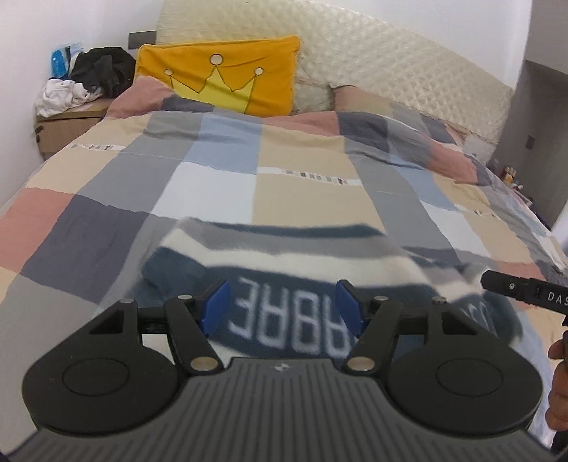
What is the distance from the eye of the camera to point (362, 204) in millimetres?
551

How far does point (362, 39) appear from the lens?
924 mm

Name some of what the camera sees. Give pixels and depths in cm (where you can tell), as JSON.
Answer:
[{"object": "patchwork quilt", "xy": [284, 185], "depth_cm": 55.5}, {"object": "cream quilted headboard", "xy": [390, 68], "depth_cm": 98.6}, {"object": "fuzzy sweater", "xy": [284, 263]}, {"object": "yellow crown cushion", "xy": [227, 74], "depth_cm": 86.1}]

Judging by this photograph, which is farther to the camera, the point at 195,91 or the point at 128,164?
the point at 195,91

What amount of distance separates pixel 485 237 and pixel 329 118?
24.28 inches

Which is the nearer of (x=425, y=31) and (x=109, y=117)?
(x=109, y=117)

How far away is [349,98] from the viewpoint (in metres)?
0.979

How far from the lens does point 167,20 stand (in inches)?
33.09

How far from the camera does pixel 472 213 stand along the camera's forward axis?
69.1cm

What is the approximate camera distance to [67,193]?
0.387m

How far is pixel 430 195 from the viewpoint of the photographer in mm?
693

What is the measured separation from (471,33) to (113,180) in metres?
1.661

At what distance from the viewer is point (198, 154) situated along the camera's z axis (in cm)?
59.6

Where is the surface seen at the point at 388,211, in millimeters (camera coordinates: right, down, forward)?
(221, -26, 556)

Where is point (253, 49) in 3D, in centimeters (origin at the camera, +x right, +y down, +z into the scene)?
(-12.3, -64.2, 84.6)

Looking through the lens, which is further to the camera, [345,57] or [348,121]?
[345,57]

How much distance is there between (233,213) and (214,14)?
96.6 centimetres

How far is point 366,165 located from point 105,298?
69.4 cm
